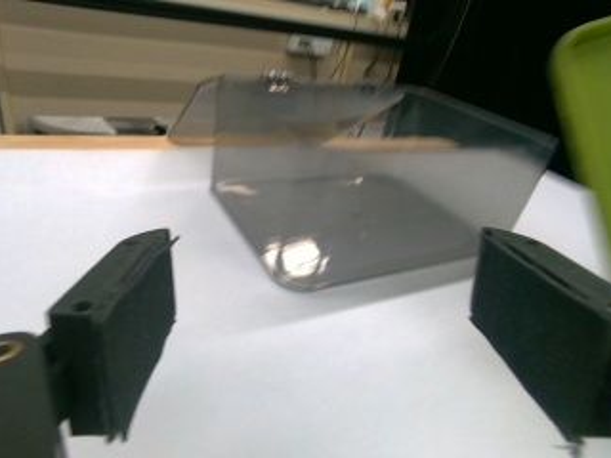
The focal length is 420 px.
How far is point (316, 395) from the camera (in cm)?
19.9
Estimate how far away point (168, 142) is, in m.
0.46
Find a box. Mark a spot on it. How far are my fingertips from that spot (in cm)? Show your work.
Where the fingertips would meet: at (314, 256), depth ≈ 11.4 cm
Box: at (367, 174), depth ≈ 23.7 cm
Ahead = object depth - fingertip depth = 23.7 - 11.4 = 12.3 cm
Right of the fingertips ≈ 4.1 cm
Down from the fingertips ≈ -3.9 cm
Total distance = √(ahead² + right² + down²) = √(12.3² + 4.1² + (-3.9)²) = 13.5 cm
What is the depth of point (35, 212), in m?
0.29
